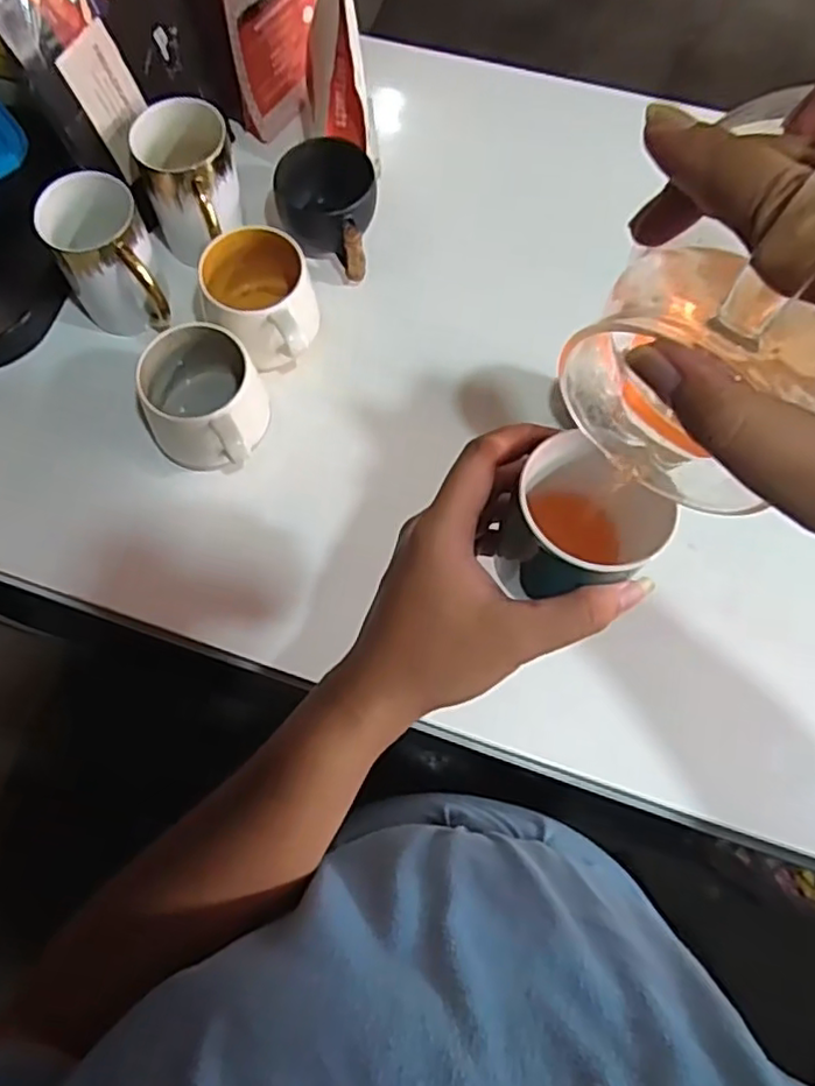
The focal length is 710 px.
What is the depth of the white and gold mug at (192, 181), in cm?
55.5
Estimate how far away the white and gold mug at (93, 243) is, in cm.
54.5
